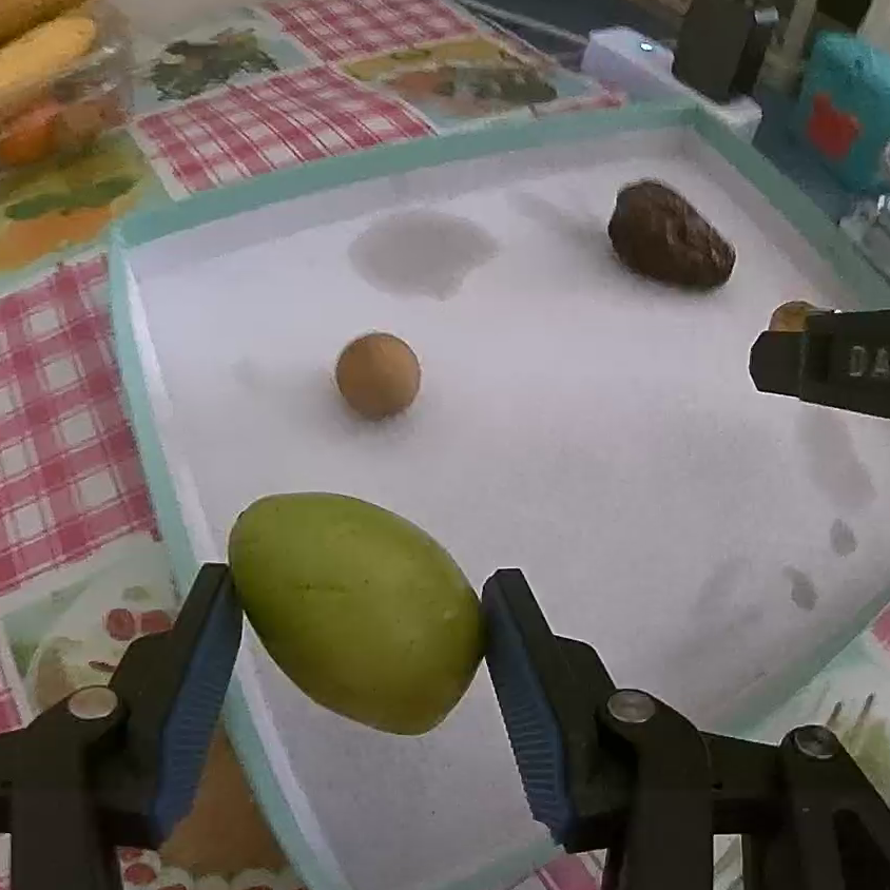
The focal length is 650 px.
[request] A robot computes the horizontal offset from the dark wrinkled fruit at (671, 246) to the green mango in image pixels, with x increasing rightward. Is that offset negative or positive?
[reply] Negative
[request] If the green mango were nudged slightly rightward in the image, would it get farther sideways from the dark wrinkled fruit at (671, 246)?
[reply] No
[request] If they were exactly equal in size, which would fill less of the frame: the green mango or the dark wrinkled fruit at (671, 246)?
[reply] The dark wrinkled fruit
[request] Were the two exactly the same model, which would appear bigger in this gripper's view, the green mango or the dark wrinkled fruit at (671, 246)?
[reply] The green mango
